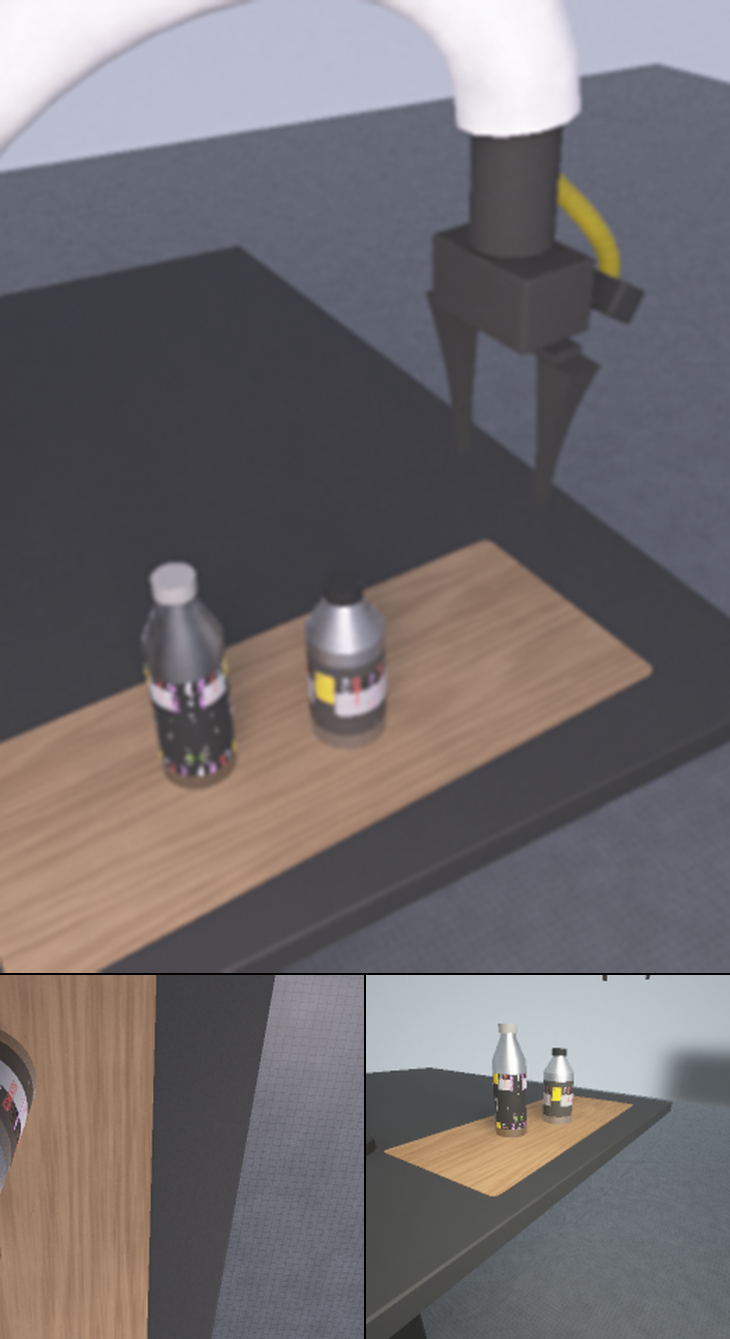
The distance from the camera to the spot at column 300, row 1005 is 119.6 cm.
Along the camera's viewing axis, the spot at column 276, row 1107 is 128.6 cm out.
The distance from the camera to the spot at column 324, row 978 exceeds that to the spot at column 152, row 1028 by 81.4 cm.
Measured in 3D, the distance from the spot at column 300, row 1005 to the spot at column 324, row 978 is 5.7 cm.
Looking through the camera, the spot at column 167, row 1179 is about 40.8 cm away.
The spot at column 152, row 1028 and the spot at column 127, row 1102 sit about 4.5 cm from each other.
